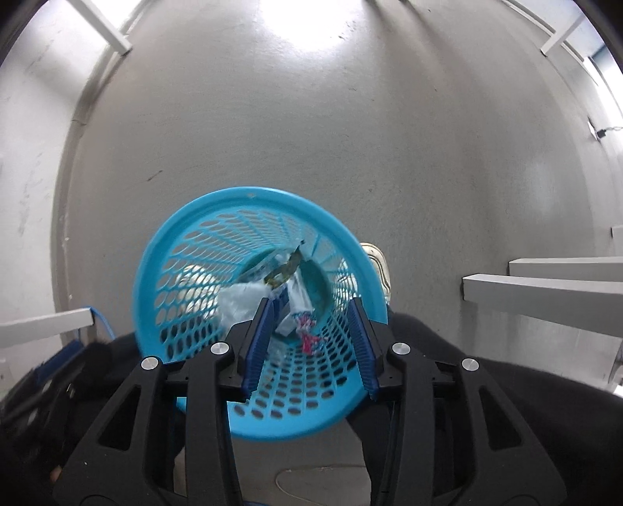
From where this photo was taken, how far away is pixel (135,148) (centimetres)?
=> 48.7 cm
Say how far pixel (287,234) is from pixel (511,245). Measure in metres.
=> 0.538 m
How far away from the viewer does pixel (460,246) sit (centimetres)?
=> 44.0 cm
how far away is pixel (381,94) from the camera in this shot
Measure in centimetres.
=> 46.7 cm
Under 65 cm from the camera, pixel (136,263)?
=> Yes
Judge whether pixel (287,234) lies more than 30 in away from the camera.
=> No
